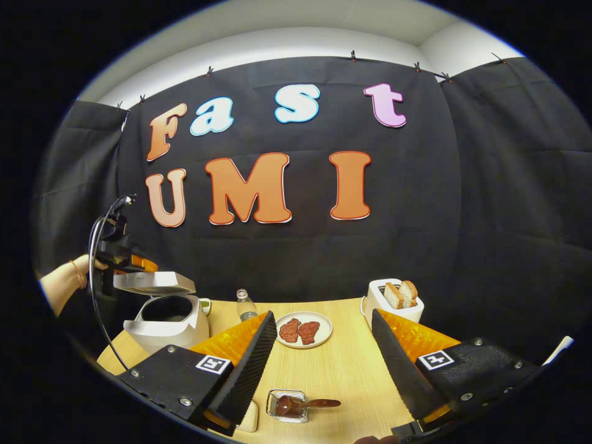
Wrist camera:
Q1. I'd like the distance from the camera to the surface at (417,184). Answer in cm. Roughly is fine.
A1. 69

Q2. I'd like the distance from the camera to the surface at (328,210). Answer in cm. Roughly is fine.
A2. 75

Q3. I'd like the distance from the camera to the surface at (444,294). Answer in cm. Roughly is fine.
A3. 71

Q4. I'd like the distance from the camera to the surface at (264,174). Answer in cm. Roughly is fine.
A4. 73

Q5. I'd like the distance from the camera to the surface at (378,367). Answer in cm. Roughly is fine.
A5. 33

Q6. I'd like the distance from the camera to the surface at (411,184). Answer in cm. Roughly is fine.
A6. 69

